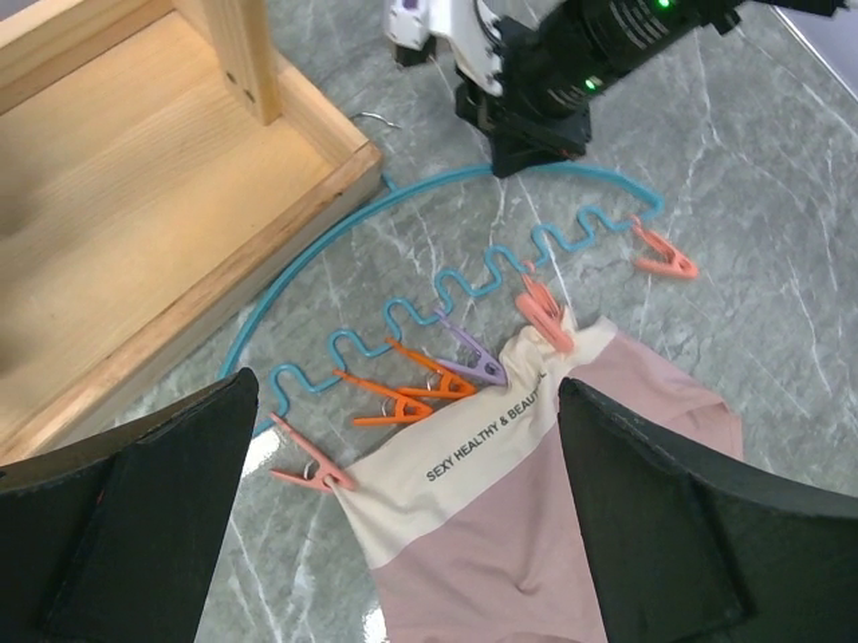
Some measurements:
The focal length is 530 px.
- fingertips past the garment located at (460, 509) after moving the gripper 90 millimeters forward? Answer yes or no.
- yes
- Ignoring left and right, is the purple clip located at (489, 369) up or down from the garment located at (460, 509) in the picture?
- up
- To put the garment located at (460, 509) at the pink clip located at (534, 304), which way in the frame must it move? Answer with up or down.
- up
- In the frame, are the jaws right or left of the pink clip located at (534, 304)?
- left
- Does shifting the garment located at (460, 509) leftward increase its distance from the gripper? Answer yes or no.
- no
